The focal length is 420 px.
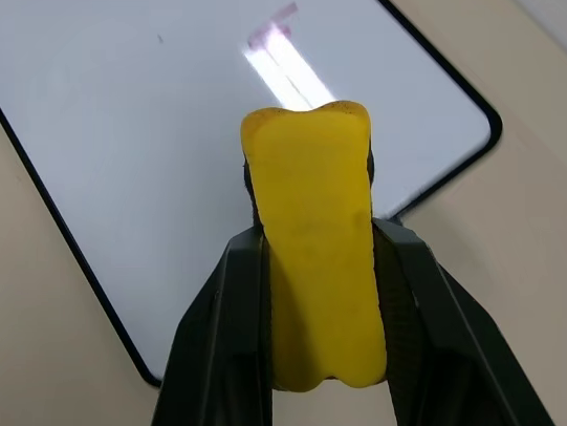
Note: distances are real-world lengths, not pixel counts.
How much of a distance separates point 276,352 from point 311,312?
0.01 meters

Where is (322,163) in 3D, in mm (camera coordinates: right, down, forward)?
(8, -11, 90)

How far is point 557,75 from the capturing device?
7.89 inches

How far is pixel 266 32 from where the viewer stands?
0.667 feet

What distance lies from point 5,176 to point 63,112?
0.160 ft

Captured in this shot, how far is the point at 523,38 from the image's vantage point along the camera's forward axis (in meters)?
0.20

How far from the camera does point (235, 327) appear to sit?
0.07m

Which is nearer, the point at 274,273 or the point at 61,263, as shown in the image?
the point at 274,273

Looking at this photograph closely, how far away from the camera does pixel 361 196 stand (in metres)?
0.09

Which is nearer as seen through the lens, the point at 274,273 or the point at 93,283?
the point at 274,273

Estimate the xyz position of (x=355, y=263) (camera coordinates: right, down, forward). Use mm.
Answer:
(15, 10, 84)

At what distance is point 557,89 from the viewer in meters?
0.20

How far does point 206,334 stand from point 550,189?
18.7cm

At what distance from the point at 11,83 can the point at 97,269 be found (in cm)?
12.3

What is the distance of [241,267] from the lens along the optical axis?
0.08m

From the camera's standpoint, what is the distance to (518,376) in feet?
0.20

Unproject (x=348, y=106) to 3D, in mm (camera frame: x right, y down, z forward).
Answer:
(15, -25, 95)

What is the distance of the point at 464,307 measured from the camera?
0.07 meters

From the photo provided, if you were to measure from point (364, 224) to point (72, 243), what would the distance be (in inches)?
7.24

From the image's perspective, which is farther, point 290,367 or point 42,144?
point 42,144
